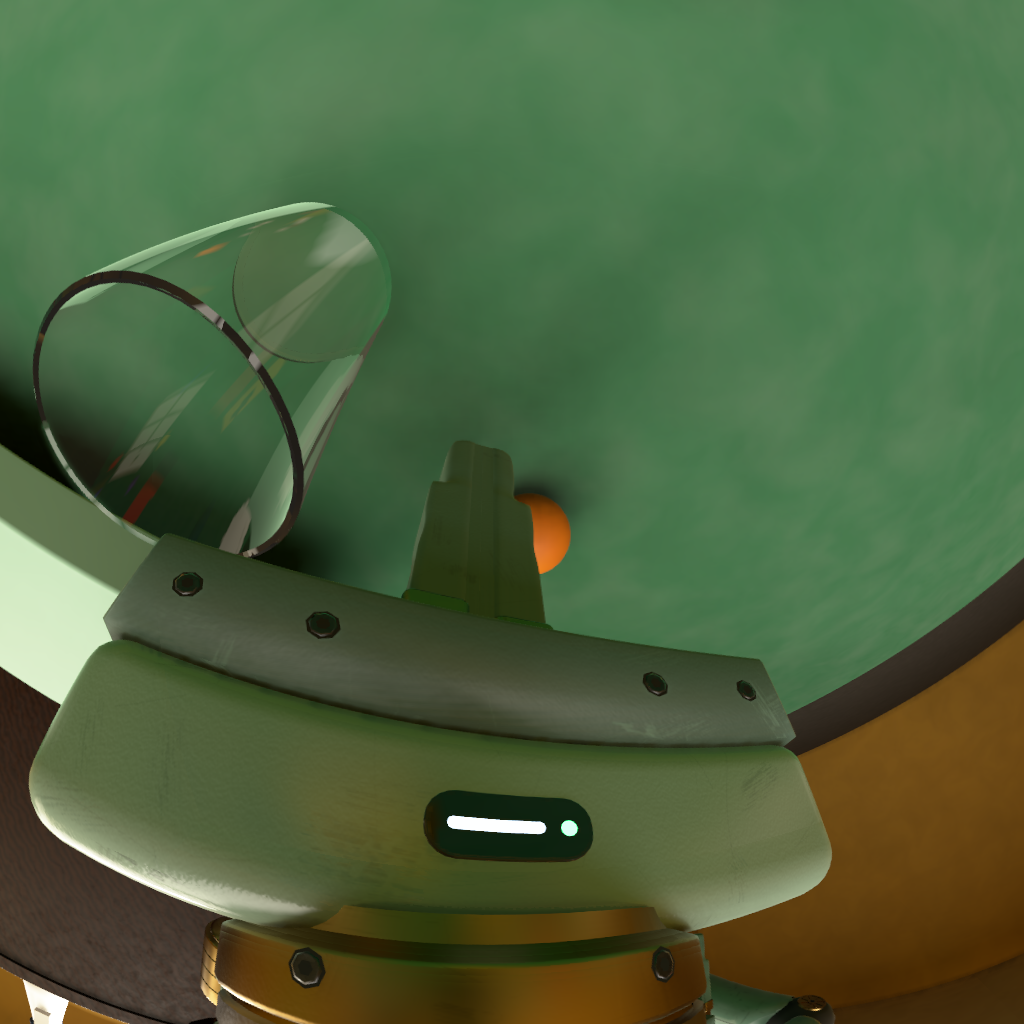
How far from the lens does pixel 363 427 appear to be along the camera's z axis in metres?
0.171

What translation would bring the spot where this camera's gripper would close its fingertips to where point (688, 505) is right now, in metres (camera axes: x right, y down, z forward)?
(0.094, 0.011, 0.049)

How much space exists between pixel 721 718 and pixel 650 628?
222mm

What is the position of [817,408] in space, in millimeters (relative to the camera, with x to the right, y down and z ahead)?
(130, -44, 161)

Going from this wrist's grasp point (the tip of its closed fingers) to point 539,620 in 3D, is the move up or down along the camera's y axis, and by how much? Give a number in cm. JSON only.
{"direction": "down", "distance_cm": 3.5}

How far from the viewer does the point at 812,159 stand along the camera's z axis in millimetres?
94

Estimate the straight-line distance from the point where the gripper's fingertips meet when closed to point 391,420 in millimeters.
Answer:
43

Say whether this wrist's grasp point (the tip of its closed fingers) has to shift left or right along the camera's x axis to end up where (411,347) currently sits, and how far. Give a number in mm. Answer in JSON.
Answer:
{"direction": "left", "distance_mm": 22}

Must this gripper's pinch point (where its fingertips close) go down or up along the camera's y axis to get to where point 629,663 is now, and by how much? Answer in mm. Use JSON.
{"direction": "down", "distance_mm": 38}

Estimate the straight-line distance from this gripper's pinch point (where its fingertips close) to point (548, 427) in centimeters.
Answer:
3.8

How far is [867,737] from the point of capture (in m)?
3.299

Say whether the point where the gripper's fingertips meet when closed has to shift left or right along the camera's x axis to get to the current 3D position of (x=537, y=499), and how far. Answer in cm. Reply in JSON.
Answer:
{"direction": "right", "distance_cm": 2.2}

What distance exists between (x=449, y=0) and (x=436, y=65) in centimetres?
2.2

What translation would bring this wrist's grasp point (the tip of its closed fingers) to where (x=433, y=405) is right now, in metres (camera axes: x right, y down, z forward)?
(-0.017, -0.026, 0.013)

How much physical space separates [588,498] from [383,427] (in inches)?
3.59

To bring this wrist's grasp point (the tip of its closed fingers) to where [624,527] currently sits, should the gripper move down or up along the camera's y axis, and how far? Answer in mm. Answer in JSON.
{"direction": "down", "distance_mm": 21}

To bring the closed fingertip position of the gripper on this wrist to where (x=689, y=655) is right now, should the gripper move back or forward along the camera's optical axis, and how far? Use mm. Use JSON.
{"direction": "back", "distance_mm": 77}

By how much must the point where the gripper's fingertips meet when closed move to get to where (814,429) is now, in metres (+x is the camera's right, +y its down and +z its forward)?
(0.145, -0.022, 0.017)

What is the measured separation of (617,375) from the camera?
0.156 m

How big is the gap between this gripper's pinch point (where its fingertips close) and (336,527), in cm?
9.5
